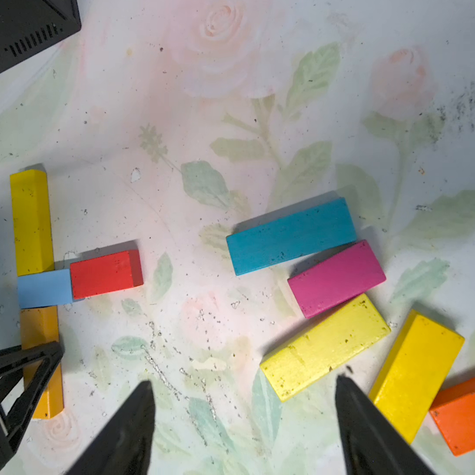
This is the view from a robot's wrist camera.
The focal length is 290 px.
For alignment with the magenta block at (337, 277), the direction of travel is right.
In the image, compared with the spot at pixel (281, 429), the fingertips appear higher.
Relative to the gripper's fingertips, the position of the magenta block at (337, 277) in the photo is higher.
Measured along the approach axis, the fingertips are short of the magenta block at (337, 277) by 10.2 centimeters.
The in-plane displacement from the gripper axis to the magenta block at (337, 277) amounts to 6.8 centimeters right and 3.4 centimeters down.
